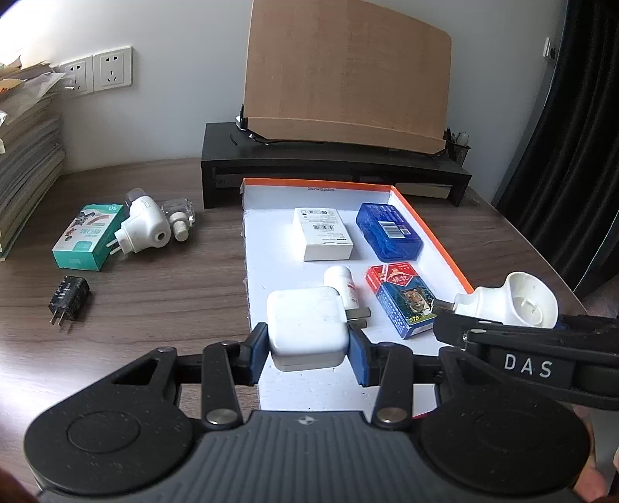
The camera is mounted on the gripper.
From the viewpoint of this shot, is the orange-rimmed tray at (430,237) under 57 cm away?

Yes.

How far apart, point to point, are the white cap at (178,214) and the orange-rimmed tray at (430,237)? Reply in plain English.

roughly 32.2 cm

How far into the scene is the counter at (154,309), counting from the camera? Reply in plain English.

Somewhere near 26.2 cm.

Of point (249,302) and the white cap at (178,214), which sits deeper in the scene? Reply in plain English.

I think the white cap at (178,214).

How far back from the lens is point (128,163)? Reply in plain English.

I'd estimate 50.0 cm.

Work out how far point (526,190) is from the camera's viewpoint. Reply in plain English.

About 73.9 cm from the camera.

